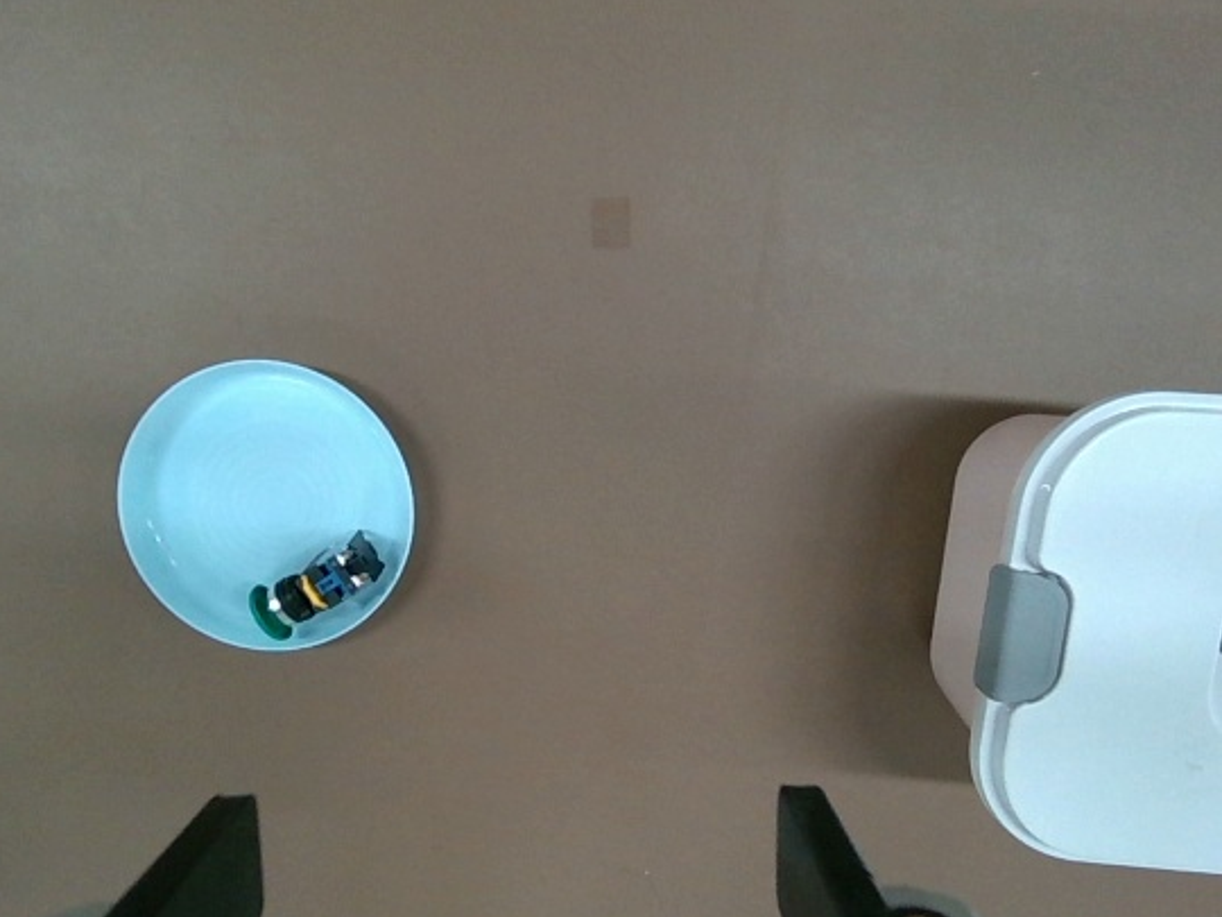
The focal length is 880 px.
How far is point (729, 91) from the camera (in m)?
0.516
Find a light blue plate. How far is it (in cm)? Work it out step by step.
Pixel: (259, 465)
Edge pixels: (118, 506), (412, 506)
Apparent size = 412 - 118 = 294 px
Actual size ~ 18.3 cm
Depth = focal length * actual size / apparent size = 880 * 18.3 / 294 = 54.8 cm
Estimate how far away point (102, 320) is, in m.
0.540
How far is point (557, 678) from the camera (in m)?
0.576
